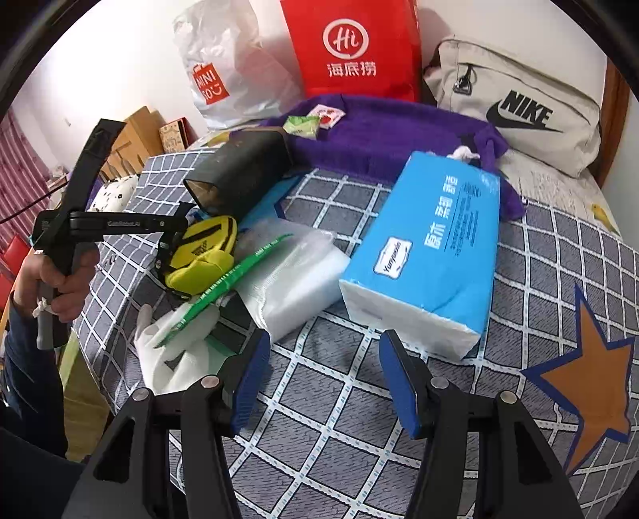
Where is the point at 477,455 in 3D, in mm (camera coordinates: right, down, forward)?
(92, 112, 96)

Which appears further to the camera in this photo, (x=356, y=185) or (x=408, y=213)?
(x=356, y=185)

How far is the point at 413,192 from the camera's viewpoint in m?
0.166

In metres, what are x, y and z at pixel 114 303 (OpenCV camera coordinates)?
(-0.282, 0.043, 0.239)

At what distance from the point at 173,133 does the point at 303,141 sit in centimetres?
78.0

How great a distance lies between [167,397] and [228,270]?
0.444 feet

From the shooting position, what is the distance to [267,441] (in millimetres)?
140

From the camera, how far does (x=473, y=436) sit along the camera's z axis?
106 millimetres

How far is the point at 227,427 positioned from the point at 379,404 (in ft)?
0.369

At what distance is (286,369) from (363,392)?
57 mm

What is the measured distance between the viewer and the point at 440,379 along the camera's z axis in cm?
7.6

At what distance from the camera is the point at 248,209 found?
0.883 feet

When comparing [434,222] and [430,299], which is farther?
[434,222]

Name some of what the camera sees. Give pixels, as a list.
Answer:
- white wall (119, 60)
- orange star (590, 375)

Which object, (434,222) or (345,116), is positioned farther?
(345,116)

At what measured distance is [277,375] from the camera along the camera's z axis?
166mm

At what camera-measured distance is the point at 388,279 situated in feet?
0.429

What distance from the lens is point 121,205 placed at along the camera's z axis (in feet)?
2.879
